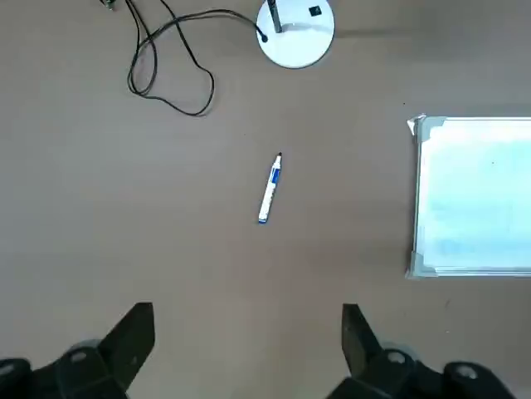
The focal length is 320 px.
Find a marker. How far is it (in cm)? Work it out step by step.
Pixel: (269, 189)
Edge pixels: (261, 224), (280, 153)
Apparent size = sqrt((280 - 261)**2 + (224 - 153)**2) = 73 px
Actual size ~ 13.7 cm
Distance from the camera = focal length * actual size / apparent size = 320 * 13.7 / 73 = 60.1 cm
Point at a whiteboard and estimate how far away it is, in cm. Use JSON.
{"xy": [473, 195], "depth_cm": 59.1}
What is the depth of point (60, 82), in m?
0.607
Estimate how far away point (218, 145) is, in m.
0.608
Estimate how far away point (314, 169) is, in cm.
60.5
